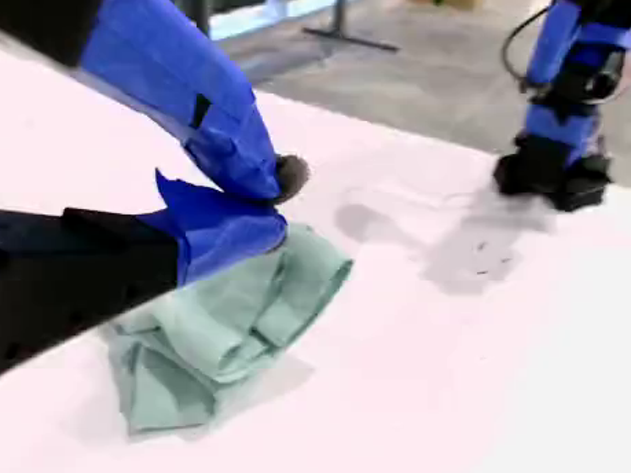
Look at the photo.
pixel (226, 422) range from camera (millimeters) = 256
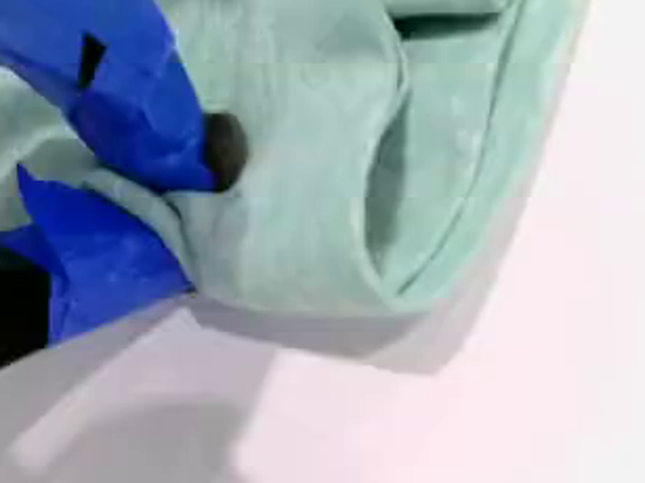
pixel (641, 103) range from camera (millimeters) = 123
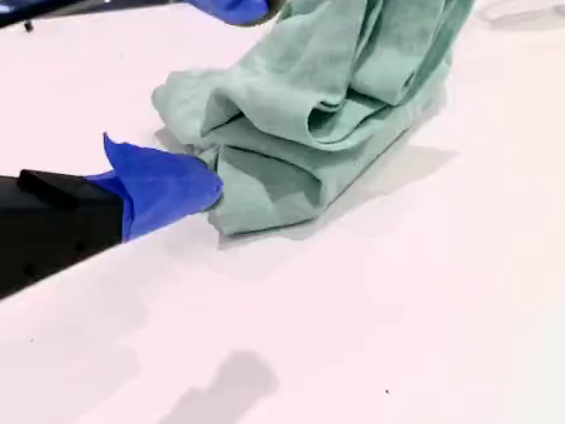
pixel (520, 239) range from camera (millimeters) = 176
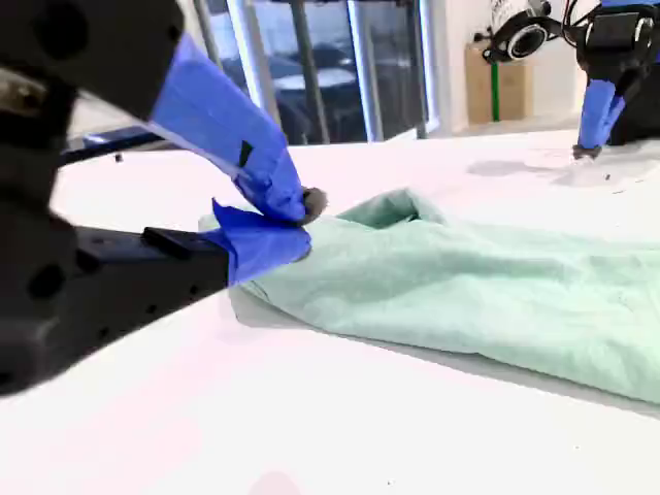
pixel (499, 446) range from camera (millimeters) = 132
